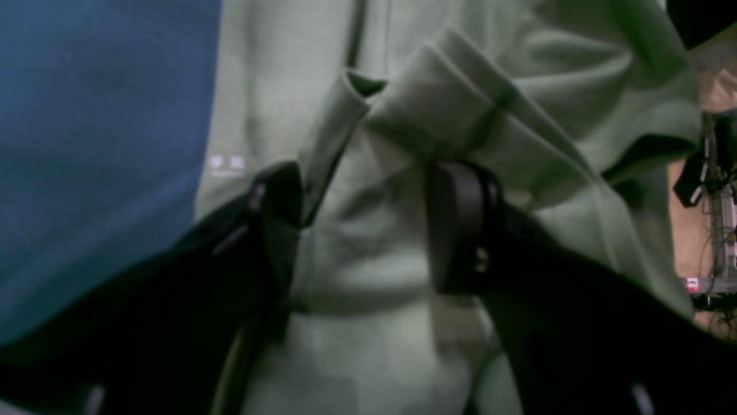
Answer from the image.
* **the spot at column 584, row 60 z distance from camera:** 0.130 meters
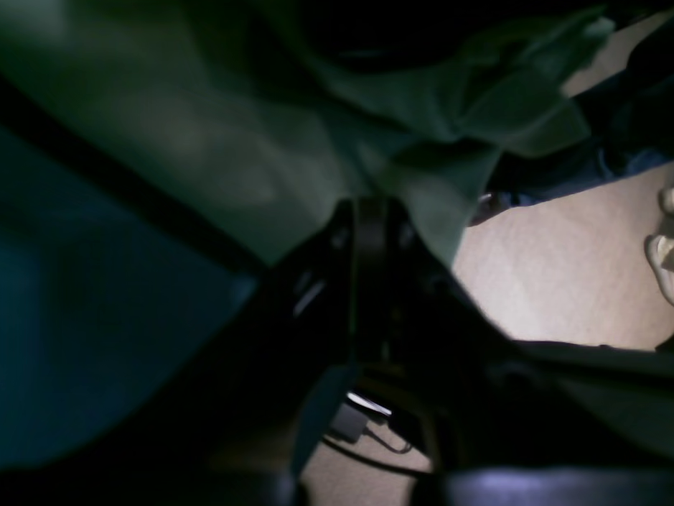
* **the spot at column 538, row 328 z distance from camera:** 1.145 meters
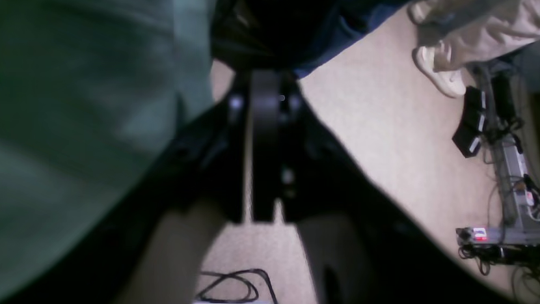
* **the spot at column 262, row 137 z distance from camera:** 0.098 meters
